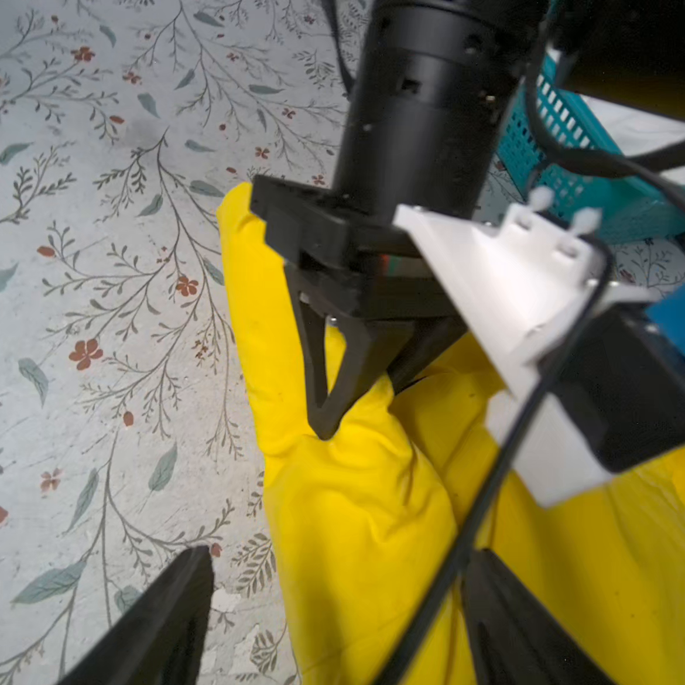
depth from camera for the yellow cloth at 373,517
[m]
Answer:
0.150
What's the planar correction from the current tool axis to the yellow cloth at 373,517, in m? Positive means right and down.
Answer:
0.011, 0.034
